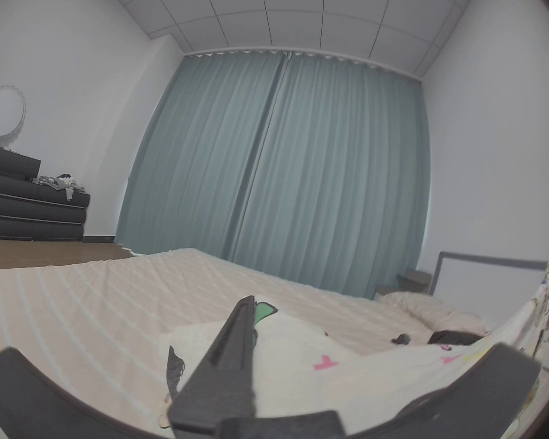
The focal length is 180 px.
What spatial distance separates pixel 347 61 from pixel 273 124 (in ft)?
4.43

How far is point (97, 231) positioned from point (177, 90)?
207.4 centimetres

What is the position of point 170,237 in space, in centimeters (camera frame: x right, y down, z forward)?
(-104.9, 19.1, 161.3)

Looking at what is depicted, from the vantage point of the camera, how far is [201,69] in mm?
1793

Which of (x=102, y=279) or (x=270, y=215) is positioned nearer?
(x=102, y=279)

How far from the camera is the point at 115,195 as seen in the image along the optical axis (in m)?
1.61

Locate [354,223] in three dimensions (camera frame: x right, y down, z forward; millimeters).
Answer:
(696, 42, 1494)

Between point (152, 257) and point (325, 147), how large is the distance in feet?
5.32

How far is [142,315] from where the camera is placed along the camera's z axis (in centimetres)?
38.7

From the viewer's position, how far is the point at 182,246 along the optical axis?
1.59m

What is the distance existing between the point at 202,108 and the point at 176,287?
6.394 feet

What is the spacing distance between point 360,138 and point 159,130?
2.28 meters

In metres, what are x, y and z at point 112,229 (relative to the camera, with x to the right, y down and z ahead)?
(-1.998, 0.153, 1.668)

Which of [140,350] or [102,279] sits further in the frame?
[102,279]

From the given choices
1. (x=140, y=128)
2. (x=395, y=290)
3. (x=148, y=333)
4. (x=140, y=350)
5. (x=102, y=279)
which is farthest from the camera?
(x=140, y=128)

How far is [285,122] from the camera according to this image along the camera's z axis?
5.281 ft

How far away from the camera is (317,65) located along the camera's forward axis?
1.65m

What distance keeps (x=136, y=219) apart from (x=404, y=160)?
2946mm

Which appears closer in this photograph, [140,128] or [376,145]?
[376,145]

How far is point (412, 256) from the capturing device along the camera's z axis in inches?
57.11

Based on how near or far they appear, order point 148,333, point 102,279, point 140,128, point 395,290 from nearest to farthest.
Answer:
1. point 148,333
2. point 102,279
3. point 395,290
4. point 140,128

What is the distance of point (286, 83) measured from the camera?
1.65 metres

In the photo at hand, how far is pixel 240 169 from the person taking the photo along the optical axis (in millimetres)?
1604
